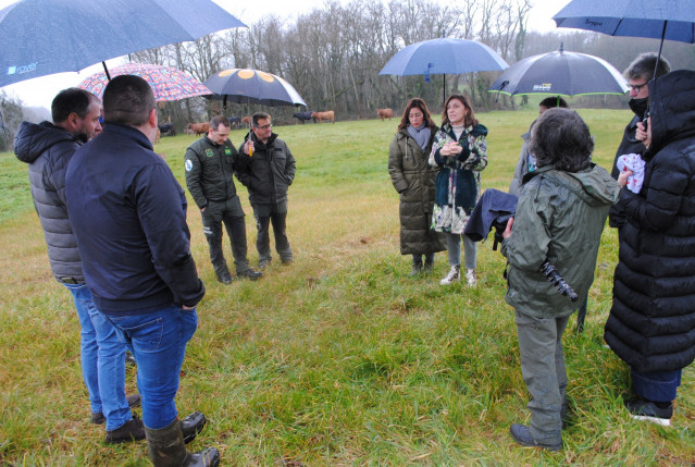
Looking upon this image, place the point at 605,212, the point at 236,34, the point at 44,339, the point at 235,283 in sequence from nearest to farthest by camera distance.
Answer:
the point at 605,212
the point at 44,339
the point at 235,283
the point at 236,34

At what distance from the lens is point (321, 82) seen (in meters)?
43.2

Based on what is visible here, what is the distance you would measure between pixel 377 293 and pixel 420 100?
2126 mm

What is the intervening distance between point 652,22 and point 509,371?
2835 mm

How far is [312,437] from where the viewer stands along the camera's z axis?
2.55 meters

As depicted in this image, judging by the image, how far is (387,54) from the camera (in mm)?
42625

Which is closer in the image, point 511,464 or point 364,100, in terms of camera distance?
point 511,464

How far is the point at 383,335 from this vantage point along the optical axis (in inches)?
139

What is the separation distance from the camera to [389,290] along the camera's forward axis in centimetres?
446

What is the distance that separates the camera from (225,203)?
5.15m

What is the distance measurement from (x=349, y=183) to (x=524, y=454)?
12.0m

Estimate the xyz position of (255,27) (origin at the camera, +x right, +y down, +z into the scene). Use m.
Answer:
(-8.87, -19.71, 40.25)

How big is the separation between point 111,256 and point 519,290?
2.09m

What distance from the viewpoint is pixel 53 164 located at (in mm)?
2391

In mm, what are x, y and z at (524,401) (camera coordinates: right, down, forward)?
(1132, 1069, 2680)

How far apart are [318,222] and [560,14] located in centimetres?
601

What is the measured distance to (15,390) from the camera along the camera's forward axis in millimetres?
3023

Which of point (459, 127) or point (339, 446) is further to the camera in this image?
point (459, 127)

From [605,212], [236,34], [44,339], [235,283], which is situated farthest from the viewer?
[236,34]

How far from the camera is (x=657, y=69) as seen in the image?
282 centimetres

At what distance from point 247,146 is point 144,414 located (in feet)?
11.7

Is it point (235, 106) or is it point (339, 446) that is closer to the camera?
point (339, 446)

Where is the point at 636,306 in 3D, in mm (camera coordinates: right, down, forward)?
(1628, 410, 2361)
